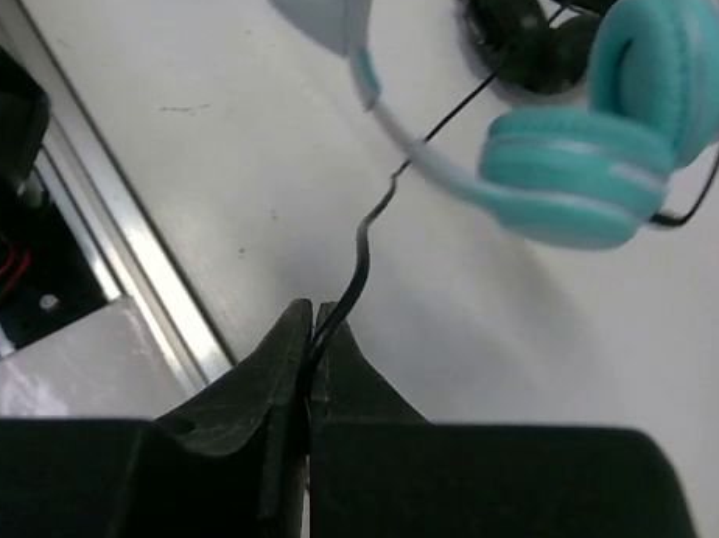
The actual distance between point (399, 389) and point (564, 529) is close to 42.6 cm.
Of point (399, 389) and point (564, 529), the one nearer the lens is point (564, 529).
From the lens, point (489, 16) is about 54.6 cm away.
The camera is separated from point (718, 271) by 54.5 cm.
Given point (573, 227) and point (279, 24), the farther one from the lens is point (279, 24).
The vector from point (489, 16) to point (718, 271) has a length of 30.4 cm.
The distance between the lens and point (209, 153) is 49.3 cm.
